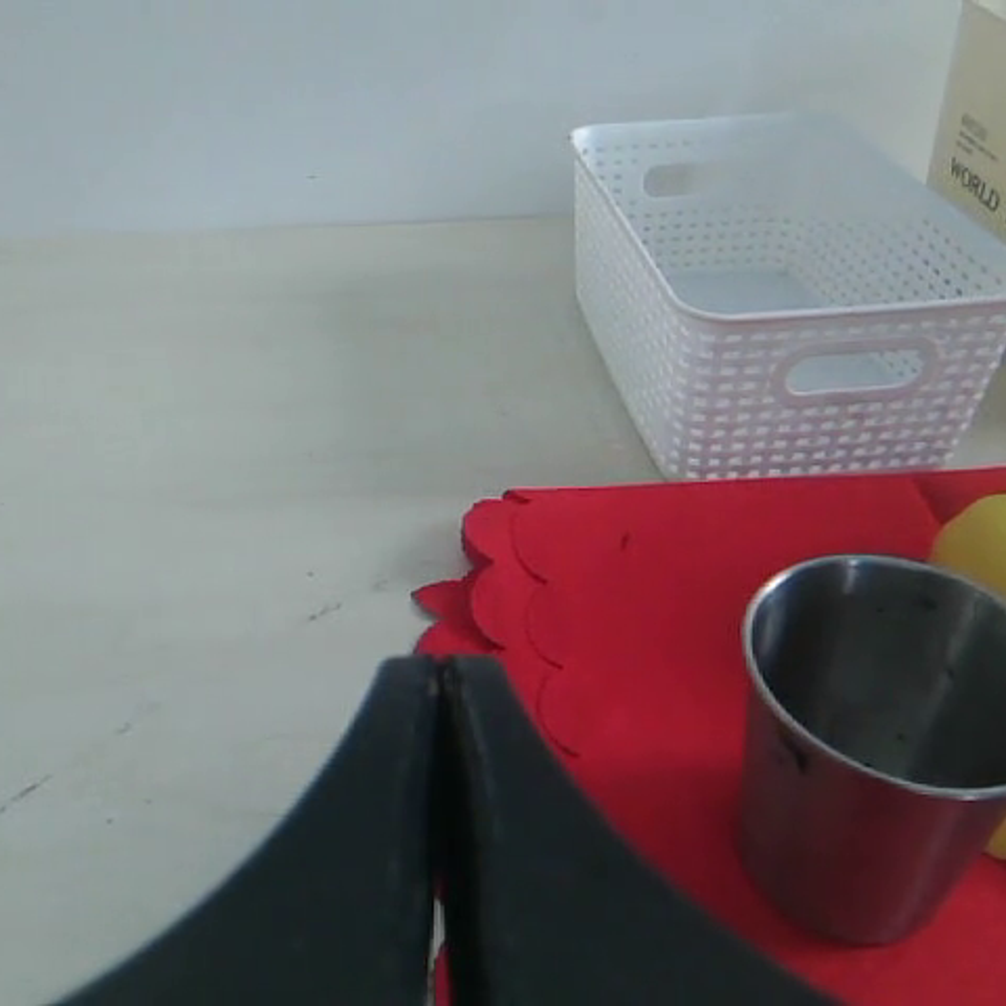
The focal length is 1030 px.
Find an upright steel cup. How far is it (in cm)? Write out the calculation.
Position in the image: (902, 747)
Opposite edges: (745, 861), (992, 593)
Apparent size = sqrt((992 - 745)**2 + (861 - 593)**2) = 364 px
Real size ~ 9.8 cm
Depth = focal length * real size / apparent size = 1030 * 9.8 / 364 = 27.7 cm
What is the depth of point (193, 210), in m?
0.66
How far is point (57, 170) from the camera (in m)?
0.63
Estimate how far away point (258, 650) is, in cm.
37.0
